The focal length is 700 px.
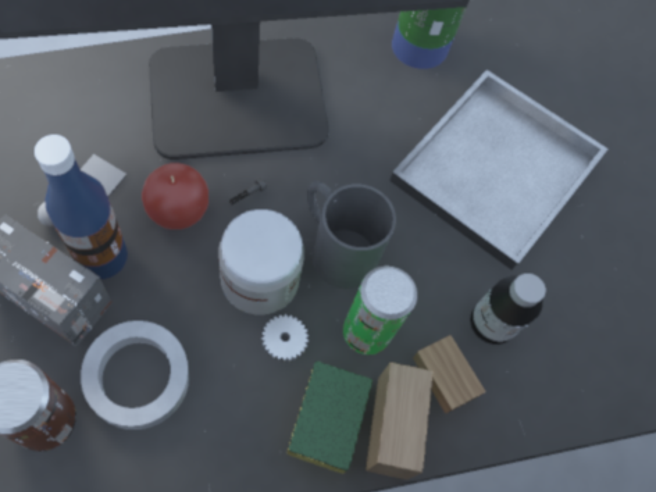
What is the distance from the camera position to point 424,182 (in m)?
0.870

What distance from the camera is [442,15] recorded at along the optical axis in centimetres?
85.4

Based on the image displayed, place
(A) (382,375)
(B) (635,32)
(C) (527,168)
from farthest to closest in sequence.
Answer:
(B) (635,32), (C) (527,168), (A) (382,375)

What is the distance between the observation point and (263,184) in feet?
2.731

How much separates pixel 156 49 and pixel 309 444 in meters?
0.549

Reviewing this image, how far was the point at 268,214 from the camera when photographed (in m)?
0.724

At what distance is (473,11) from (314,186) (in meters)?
0.414

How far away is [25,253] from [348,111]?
435mm

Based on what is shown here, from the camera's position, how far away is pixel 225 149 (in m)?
0.851

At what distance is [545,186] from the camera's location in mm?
886

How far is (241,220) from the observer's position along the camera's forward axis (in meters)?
0.717

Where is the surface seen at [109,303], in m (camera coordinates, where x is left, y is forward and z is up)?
(0.243, 0.758, -0.064)

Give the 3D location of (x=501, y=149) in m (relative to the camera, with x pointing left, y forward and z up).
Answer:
(-0.215, 0.902, 0.121)

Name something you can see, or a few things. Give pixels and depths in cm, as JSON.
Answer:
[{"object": "tray", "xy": [498, 168], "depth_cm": 89.0}, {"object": "bottle", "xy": [81, 210], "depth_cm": 63.8}, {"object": "can", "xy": [378, 309], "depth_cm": 65.6}]

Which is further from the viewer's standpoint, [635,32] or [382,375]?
[635,32]

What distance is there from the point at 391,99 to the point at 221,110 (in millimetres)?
221

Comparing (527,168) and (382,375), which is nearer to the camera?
(382,375)

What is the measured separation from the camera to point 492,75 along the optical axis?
0.923 m
